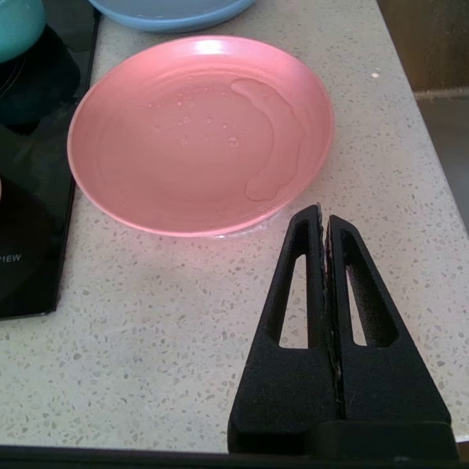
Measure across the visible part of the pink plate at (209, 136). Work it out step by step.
True size ≈ 20.1 cm
Edge pixels: (68, 136), (332, 136)
Size in pixels = 332 − 68 = 264 px
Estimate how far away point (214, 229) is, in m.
0.267
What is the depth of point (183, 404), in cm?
25.5
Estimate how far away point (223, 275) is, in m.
0.296
